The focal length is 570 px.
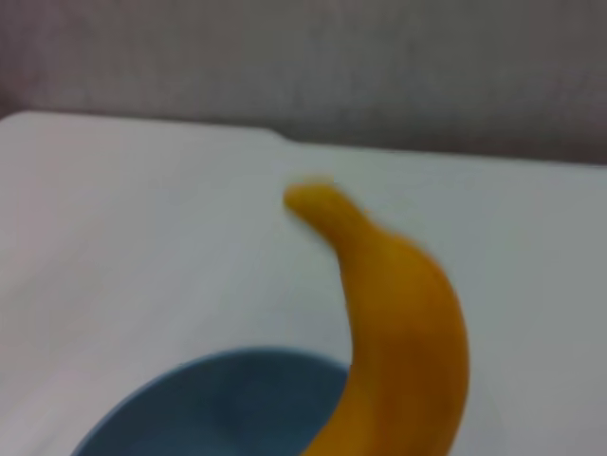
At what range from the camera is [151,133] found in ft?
2.284

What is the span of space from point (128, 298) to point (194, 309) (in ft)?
0.188

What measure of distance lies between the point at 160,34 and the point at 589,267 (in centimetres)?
48.4

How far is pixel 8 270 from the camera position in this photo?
0.489 meters

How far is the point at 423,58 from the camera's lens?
0.521 m

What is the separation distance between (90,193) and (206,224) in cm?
15.6

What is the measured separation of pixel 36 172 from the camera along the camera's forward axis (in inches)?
25.48

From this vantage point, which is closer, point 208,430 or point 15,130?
point 208,430

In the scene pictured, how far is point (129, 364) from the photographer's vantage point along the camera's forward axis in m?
0.377

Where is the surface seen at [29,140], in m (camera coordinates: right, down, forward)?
(-0.352, -0.112, 0.730)

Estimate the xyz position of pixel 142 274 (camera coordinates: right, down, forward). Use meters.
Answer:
(-0.133, 0.036, 0.459)

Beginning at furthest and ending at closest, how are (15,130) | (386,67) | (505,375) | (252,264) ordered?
(15,130) → (386,67) → (252,264) → (505,375)

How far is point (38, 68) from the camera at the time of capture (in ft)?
2.409

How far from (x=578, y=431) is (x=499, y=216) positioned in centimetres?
20.1

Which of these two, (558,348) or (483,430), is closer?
(483,430)

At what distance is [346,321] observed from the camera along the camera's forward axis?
1.258 ft

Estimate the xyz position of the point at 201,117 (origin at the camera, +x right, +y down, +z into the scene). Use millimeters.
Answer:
(-127, -131, 675)

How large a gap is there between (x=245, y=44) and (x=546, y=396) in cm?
43.9

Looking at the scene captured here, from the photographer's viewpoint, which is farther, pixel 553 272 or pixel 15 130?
pixel 15 130

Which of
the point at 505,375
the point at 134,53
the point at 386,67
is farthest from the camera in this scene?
the point at 134,53

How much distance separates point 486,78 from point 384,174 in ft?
0.398

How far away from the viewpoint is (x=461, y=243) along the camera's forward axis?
0.436 meters

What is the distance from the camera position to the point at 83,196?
0.585 metres
